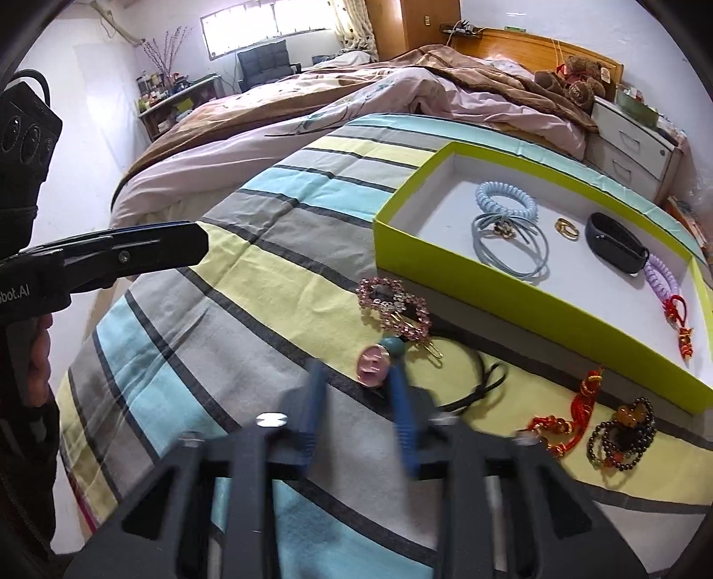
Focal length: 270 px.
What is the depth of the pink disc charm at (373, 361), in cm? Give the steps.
Actual size: about 1.9 cm
Opposite edges: (366, 386), (379, 344)
Size in the image = sqrt((379 - 366)^2 + (386 - 344)^2) = 44 px
Distance from the camera = focal length * actual size / size in the image = 270 * 1.9 / 44 = 11.7 cm
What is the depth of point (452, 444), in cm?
6.6
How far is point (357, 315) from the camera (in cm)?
14.8
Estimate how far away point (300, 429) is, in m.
0.074
